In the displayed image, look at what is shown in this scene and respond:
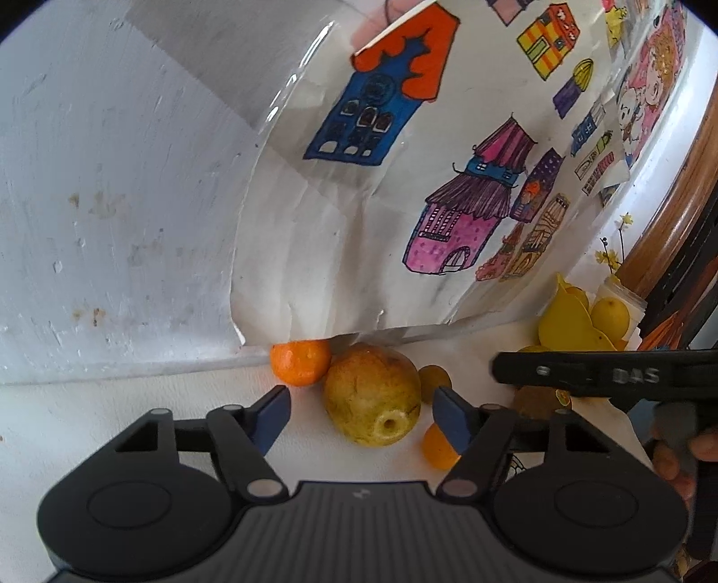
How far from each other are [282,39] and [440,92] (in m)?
0.070

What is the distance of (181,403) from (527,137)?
0.237 meters

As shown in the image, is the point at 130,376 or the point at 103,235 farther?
the point at 130,376

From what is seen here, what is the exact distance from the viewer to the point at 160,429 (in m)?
0.077

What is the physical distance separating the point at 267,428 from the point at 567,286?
0.475m

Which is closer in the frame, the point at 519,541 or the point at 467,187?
the point at 519,541

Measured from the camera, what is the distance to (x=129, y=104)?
6.4 centimetres

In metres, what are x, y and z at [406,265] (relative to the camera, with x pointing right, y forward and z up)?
(0.025, 0.186, 0.025)

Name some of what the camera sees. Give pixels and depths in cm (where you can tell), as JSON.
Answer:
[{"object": "tangerine", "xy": [299, 361], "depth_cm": 16.8}, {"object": "small orange", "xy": [438, 446]}, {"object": "stickered kiwi", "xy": [539, 402], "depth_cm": 25.1}, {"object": "small kiwi", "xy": [434, 377], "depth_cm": 22.5}, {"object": "big yellow pear", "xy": [373, 395], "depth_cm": 14.9}]

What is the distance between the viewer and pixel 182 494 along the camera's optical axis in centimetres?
5.2

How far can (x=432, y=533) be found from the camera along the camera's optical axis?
0.153ft

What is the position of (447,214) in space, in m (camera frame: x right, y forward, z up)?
(0.048, 0.179, 0.054)

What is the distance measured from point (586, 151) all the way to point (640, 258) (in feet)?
1.139

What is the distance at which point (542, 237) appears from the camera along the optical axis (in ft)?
0.941

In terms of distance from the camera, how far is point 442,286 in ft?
0.739

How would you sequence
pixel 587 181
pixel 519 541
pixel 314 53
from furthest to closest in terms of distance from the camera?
1. pixel 587 181
2. pixel 314 53
3. pixel 519 541

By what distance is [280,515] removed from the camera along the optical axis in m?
0.051

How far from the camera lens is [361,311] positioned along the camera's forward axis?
7.04 inches
